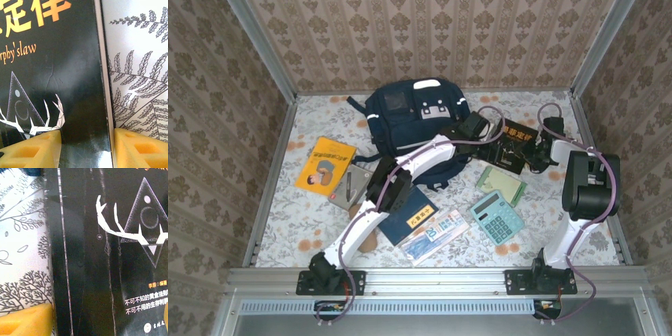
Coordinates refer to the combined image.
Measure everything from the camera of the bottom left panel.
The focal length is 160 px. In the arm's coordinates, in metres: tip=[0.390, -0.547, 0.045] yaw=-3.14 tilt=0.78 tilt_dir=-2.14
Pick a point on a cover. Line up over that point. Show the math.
Cover: pixel (138, 214)
Going straight down, the gripper lands at: (107, 308)
Gap right in the picture ≈ 0.023 m
Gap up in the picture ≈ 0.063 m
Picture right, in the arm's axes = (cos(yaw), sin(yaw)) = (cos(-3.14), sin(-3.14)) = (-1.000, -0.002)
Picture up, in the arm's axes = (-sin(yaw), cos(yaw)) = (0.002, -1.000)
Move = gap right × picture right + gap up × picture up = 0.023 × (-1.000, -0.002) + 0.063 × (0.002, -1.000) = (-0.023, -0.063) m
Goal = tip + move = (0.390, -0.547) + (-0.023, -0.063) = (0.367, -0.610) m
Length of the move = √((-0.023)² + (-0.063)²) = 0.067 m
Already lined up (within 0.02 m)? 0.067 ≥ 0.02, so no
